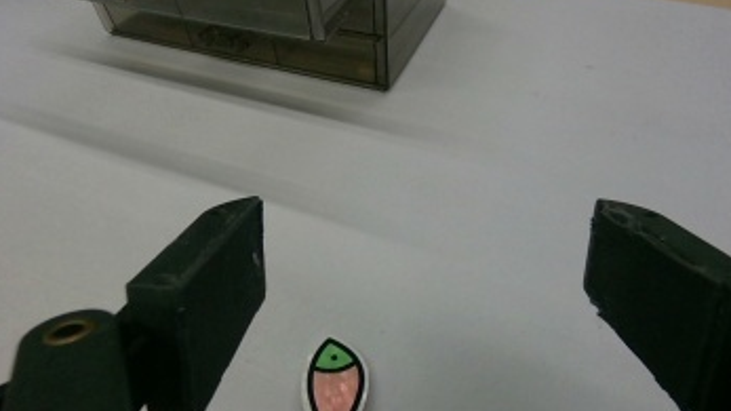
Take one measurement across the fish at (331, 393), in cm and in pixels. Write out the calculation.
Physical size ≈ 2.2 cm
Endpoints: (304, 393), (367, 393)
Size in the image = 367 − 304 = 63 px
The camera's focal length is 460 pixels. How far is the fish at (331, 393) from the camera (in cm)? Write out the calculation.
Depth = focal length × physical size / size in the image = 460 × 2.2 / 63 = 16.1 cm
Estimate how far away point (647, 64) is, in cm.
30.6
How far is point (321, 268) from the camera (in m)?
0.207
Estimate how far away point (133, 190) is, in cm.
24.1
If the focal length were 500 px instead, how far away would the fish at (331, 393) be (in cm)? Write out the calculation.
Depth = focal length × physical size / size in the image = 500 × 2.2 / 63 = 17.5 cm
